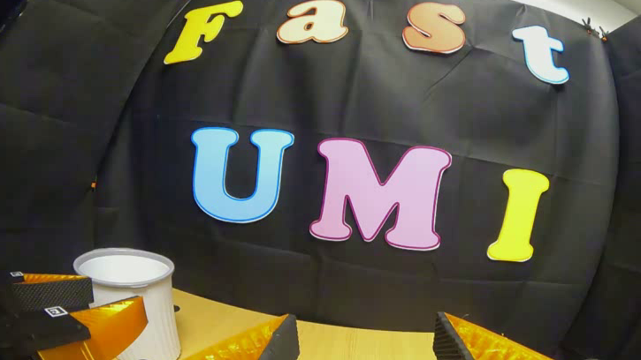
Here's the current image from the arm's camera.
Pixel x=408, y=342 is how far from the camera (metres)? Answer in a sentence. The camera sees pixel x=408, y=342 at a depth of 0.565 metres.
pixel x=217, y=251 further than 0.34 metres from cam Yes.
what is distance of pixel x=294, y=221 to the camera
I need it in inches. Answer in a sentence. The distance between the lens and pixel x=294, y=221 is 25.8 inches.
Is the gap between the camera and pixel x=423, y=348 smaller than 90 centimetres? Yes.
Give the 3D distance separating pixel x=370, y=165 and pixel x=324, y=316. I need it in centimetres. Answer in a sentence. The distance of pixel x=370, y=165 from pixel x=324, y=316 is about 44.4 centimetres.
